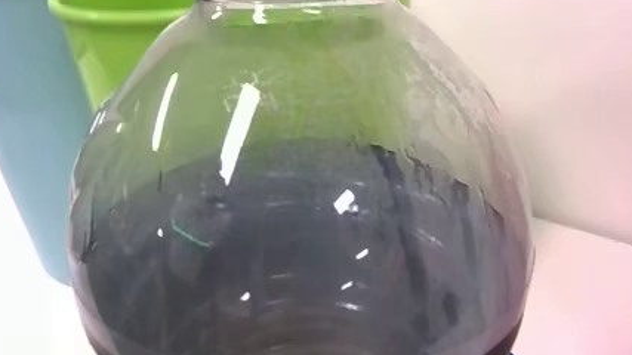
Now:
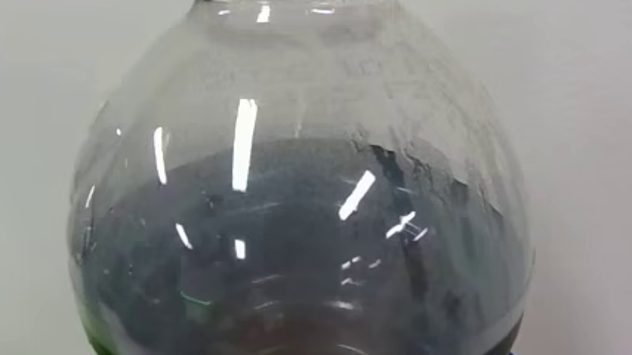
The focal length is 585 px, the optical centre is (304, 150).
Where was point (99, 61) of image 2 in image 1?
out of view
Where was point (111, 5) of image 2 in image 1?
out of view
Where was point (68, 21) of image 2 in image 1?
out of view
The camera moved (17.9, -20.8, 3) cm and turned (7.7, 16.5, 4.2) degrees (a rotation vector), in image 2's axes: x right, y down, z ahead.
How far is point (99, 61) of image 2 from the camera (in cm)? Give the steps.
Same point in image 1: out of view, so can't triangulate
Depth ≈ 26.8 cm
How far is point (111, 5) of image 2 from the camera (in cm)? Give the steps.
Same point in image 1: out of view, so can't triangulate
Depth ≈ 25.5 cm
